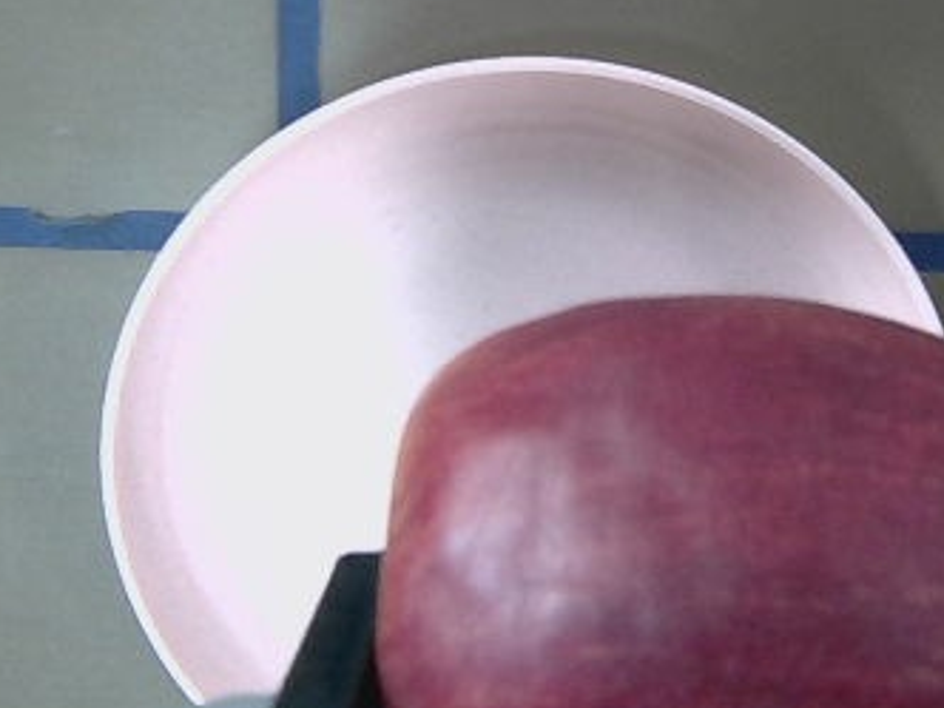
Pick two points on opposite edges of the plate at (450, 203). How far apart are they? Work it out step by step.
Real span ≈ 17.5 cm
Edge pixels: (105, 500), (787, 135)
Apparent span = √((787 − 105)² + (500 − 135)²) = 774 px
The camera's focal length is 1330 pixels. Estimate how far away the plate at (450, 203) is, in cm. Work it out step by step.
Depth = focal length × real span ÷ apparent span = 1330 × 17.5 ÷ 774 = 30.1 cm
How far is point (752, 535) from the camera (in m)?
0.129
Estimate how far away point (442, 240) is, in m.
0.310
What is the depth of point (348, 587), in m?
0.140
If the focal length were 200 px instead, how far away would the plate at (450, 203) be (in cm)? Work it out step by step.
Depth = focal length × real span ÷ apparent span = 200 × 17.5 ÷ 774 = 4.5 cm
